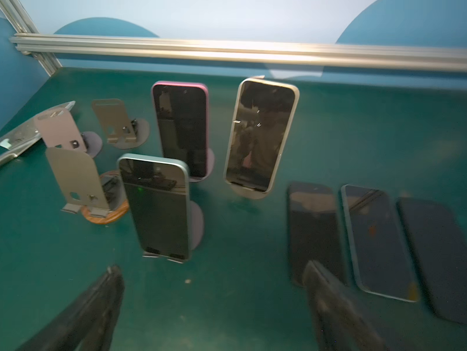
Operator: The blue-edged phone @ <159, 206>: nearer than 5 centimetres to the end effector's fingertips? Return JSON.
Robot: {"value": false}
